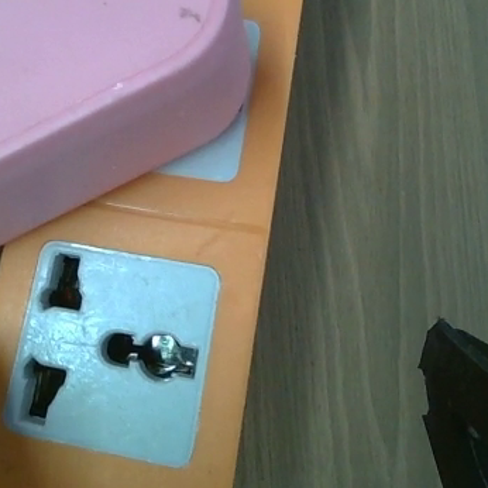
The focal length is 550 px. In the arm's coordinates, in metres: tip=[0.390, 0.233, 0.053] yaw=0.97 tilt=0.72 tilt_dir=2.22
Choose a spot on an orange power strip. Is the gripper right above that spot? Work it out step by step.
Orange power strip: at (157, 450)
Spot straight below the gripper: (195, 363)
Offset right in the picture ~ -0.006 m
Offset up in the picture ~ -0.014 m
Picture right, in the arm's axes = (cos(yaw), sin(yaw)) = (cos(0.97), sin(0.97)) = (0.565, 0.825)
Picture up, in the arm's axes = (-sin(yaw), cos(yaw)) = (-0.825, 0.565)
Move = offset right * picture right + offset up * picture up = -0.006 * (0.565, 0.825) + (-0.014) * (-0.825, 0.565) = (0.008, -0.013) m
Goal = tip + move = (0.390, 0.233) + (0.008, -0.013) = (0.398, 0.220) m
Distance to move = sqrt(0.008**2 + (-0.013)**2) = 0.015 m
Lined up (within 0.02 m)? 0.015 < 0.02, so yes
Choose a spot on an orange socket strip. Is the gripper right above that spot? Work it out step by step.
Orange socket strip: at (213, 224)
Spot straight below the gripper: (195, 363)
Offset right in the picture ~ 0.003 m
Offset up in the picture ~ 0.024 m
Picture right, in the arm's axes = (cos(yaw), sin(yaw)) = (cos(0.97), sin(0.97)) = (0.565, 0.825)
Picture up, in the arm's axes = (-sin(yaw), cos(yaw)) = (-0.825, 0.565)
Move = offset right * picture right + offset up * picture up = 0.003 * (0.565, 0.825) + 0.024 * (-0.825, 0.565) = (-0.018, 0.016) m
Goal = tip + move = (0.390, 0.233) + (-0.018, 0.016) = (0.372, 0.249) m
Distance to move = sqrt((-0.018)**2 + 0.016**2) = 0.024 m
Lined up (within 0.02 m)? 0.024 >= 0.02, so no
